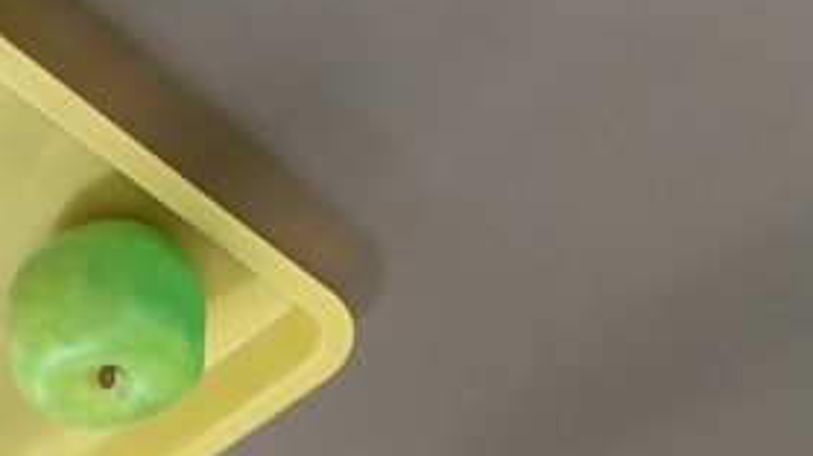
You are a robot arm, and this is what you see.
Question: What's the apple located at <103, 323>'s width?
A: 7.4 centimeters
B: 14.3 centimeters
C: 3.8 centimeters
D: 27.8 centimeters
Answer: A

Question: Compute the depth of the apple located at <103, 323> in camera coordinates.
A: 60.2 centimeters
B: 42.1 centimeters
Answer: B

